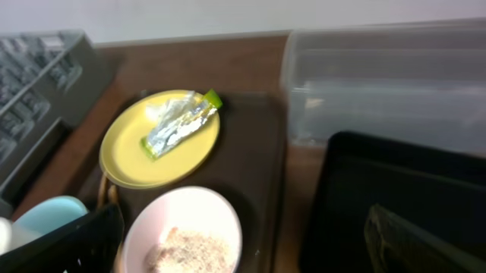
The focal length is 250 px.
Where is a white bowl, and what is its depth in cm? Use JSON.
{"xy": [191, 208], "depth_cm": 28.5}
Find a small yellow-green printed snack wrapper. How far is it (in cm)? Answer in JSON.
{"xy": [175, 128], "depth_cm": 36.7}
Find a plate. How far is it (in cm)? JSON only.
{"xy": [135, 171], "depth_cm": 35.7}
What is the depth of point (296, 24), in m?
0.519
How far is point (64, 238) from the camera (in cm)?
6.6
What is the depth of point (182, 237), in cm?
28.1
